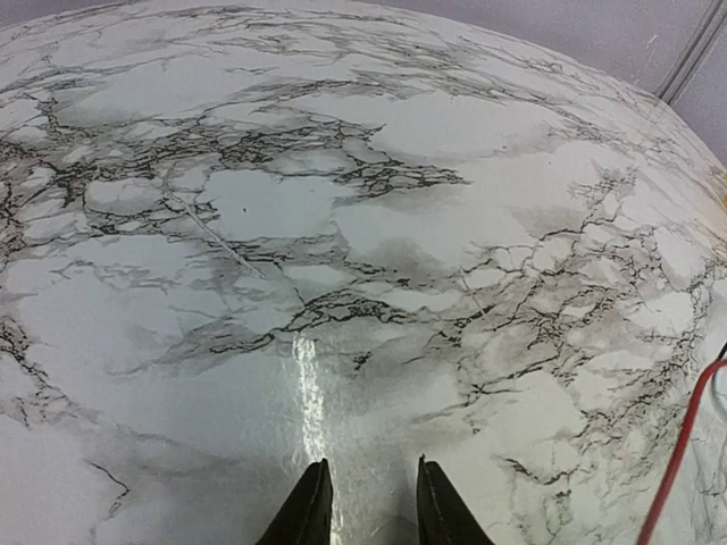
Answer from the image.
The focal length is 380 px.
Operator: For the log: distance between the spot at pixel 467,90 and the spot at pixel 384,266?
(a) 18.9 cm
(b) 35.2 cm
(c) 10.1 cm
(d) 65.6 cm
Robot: a
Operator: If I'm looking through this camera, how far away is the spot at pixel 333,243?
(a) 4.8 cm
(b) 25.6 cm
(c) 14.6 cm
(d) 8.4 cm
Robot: c
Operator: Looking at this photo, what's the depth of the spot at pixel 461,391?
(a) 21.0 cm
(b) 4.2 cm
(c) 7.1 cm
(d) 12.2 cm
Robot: d
